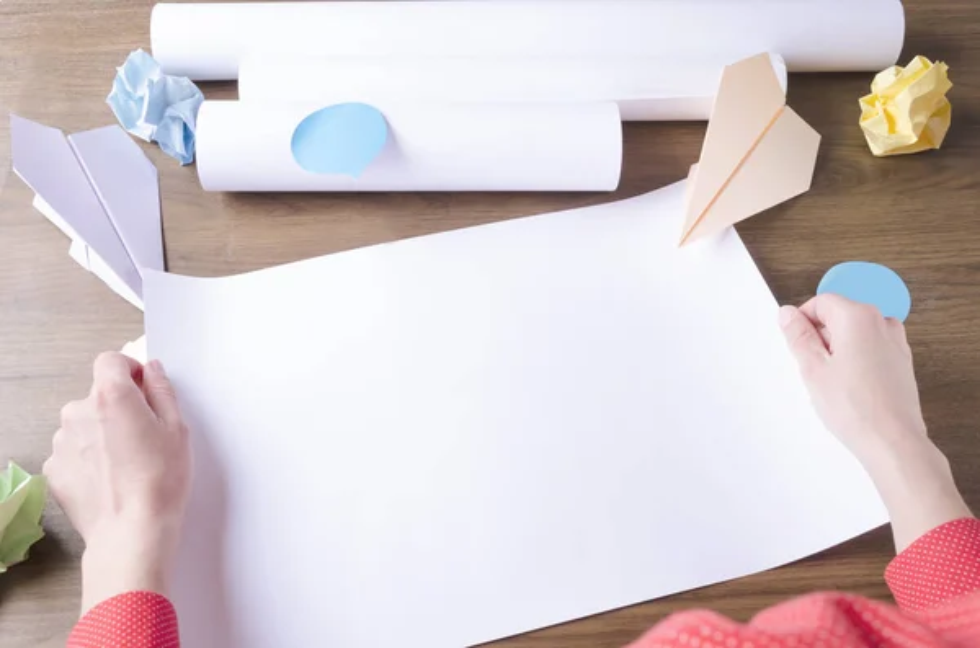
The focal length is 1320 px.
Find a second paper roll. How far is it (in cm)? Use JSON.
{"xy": [420, 147], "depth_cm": 94.4}
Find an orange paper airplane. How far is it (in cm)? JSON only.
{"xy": [748, 152], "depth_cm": 95.1}
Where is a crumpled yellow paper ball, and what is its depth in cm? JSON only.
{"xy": [907, 108], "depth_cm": 96.8}
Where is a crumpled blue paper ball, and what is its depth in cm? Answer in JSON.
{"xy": [155, 105], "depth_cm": 96.6}
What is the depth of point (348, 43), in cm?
99.2
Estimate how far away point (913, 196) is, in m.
0.982
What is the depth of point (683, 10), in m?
1.012
